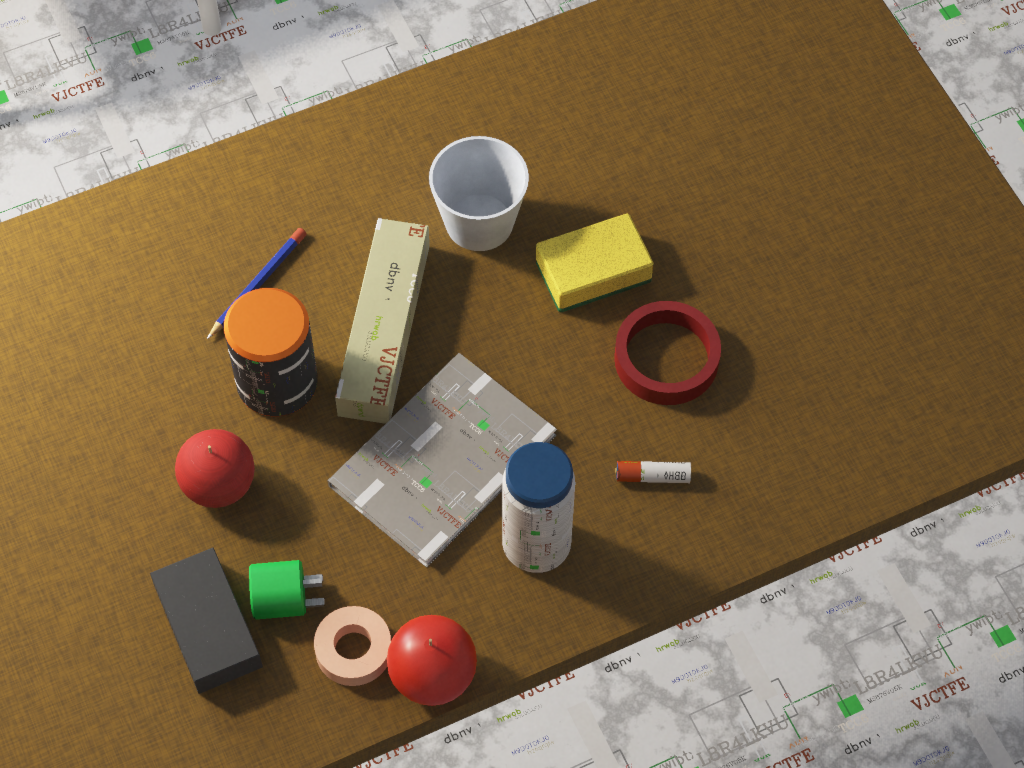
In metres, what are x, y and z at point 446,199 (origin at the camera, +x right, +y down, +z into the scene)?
(-0.062, -0.173, 2.080)

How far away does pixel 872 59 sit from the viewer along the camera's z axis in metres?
2.189

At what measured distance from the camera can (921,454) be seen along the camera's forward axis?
1.981m

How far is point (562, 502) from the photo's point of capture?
1816 millimetres

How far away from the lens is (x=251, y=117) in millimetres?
3205

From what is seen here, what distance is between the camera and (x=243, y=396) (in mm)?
1984

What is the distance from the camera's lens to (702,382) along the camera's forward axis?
198.8 centimetres

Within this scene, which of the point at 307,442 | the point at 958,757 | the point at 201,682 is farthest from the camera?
the point at 958,757

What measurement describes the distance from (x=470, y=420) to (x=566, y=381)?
0.327 ft

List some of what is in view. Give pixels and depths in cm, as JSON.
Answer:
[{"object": "battery", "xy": [653, 472], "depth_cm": 195.2}]

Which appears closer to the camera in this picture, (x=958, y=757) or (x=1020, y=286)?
(x=1020, y=286)

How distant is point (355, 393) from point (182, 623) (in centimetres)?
25.8

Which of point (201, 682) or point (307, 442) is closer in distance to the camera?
point (201, 682)

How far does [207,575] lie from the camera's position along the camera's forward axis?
1889 millimetres

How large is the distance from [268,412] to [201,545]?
137 mm

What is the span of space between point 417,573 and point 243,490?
16.8 cm

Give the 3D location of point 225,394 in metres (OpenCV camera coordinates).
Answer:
(-0.260, 0.010, 2.007)

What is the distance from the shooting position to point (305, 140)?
2139 millimetres
